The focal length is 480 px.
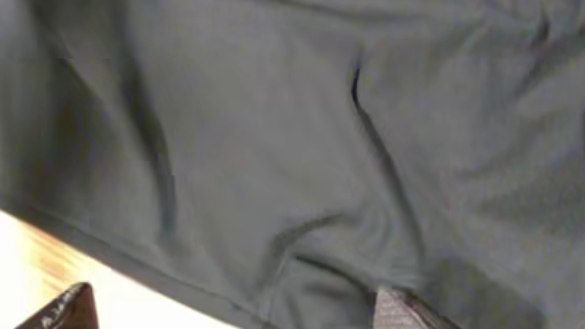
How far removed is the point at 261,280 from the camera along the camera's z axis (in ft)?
1.063

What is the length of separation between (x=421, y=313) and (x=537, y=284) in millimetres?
232

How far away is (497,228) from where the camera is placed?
28.3 centimetres

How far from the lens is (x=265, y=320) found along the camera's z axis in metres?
0.325

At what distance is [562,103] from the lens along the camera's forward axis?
27.1 centimetres

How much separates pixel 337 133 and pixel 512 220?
0.110 metres

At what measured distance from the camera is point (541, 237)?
280 mm

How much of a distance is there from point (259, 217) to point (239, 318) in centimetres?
7.2

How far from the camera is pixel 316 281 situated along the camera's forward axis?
312mm

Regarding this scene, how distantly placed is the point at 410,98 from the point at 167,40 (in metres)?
0.174

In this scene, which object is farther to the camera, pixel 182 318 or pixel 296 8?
pixel 182 318

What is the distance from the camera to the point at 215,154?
0.329 m

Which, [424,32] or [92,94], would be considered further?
[92,94]

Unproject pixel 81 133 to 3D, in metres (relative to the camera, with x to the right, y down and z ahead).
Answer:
(-0.167, -0.024, 0.359)

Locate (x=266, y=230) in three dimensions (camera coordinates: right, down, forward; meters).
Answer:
(-0.018, 0.044, 0.322)

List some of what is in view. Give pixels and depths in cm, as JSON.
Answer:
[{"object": "shirt", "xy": [294, 62], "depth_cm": 30.9}]

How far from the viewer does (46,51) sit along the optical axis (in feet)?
1.198

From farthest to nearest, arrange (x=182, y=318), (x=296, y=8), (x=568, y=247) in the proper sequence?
(x=182, y=318)
(x=296, y=8)
(x=568, y=247)
